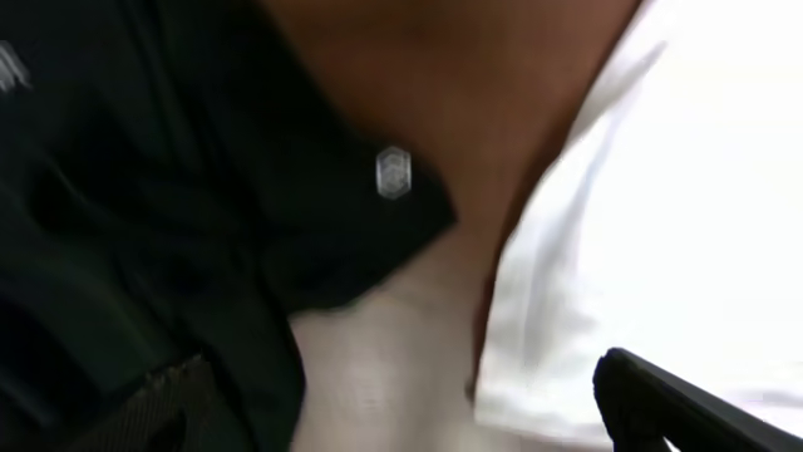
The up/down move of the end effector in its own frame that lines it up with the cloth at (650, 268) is 1.9 in down.
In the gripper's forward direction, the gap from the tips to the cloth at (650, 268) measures 4.8 in.
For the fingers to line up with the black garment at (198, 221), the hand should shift 3.6 in left.
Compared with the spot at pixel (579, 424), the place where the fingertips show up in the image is higher.
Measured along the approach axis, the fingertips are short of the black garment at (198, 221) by 3.6 in.
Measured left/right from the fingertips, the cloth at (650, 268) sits 5.4 in right.
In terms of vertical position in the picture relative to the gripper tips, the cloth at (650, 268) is further up.
